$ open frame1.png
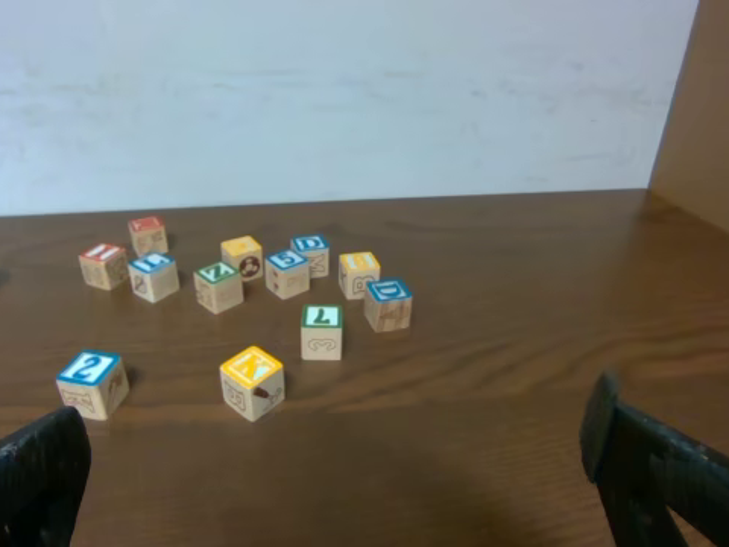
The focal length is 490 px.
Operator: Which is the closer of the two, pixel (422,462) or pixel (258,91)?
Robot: pixel (422,462)
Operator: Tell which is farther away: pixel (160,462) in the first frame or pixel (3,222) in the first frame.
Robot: pixel (3,222) in the first frame
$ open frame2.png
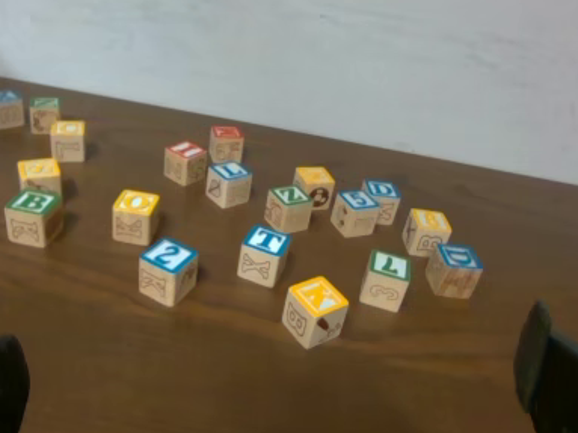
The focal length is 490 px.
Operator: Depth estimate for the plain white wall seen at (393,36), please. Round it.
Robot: 0.54 m
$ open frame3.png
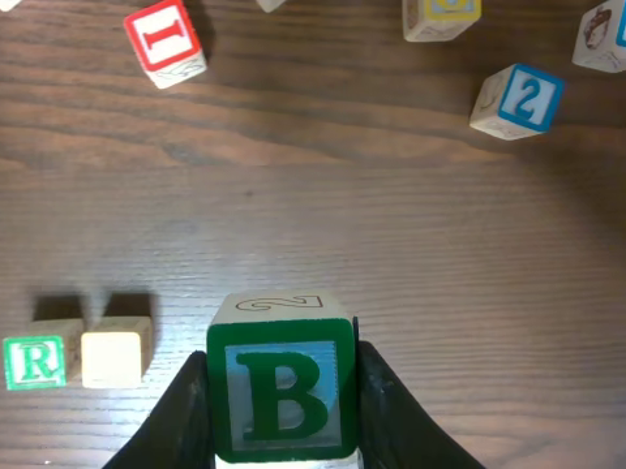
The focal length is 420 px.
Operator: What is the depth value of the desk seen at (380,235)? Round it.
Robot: 0.26 m
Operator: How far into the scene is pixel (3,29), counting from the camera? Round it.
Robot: 0.22 m
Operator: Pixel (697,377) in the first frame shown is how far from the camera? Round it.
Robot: 0.37 m
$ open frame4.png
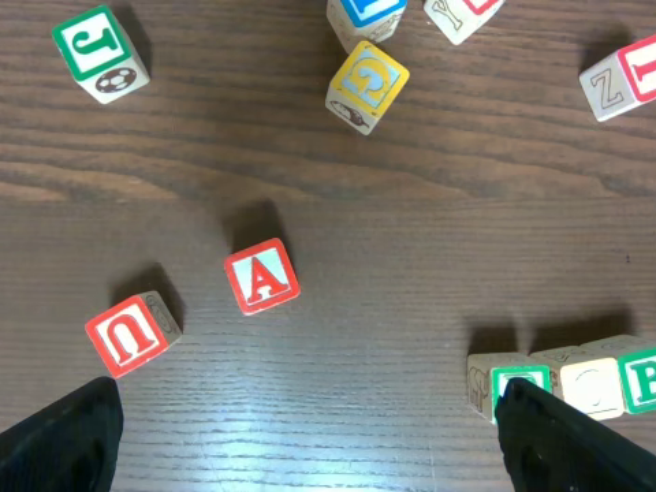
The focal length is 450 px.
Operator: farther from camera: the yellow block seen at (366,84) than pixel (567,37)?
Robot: no
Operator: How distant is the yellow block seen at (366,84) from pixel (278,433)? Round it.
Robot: 0.19 m
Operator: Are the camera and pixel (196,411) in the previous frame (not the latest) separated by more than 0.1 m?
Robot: no
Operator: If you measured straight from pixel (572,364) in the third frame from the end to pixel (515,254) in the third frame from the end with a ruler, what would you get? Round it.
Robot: 0.41 m
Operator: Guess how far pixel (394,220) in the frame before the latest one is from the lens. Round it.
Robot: 0.26 m
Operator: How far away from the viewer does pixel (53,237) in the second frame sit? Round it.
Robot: 0.36 m
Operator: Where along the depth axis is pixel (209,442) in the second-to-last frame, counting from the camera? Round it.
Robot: 0.08 m
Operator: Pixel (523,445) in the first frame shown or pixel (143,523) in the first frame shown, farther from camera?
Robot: pixel (523,445) in the first frame shown
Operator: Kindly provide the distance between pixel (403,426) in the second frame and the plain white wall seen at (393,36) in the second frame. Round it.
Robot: 0.41 m
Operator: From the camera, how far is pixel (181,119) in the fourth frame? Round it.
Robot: 0.24 m
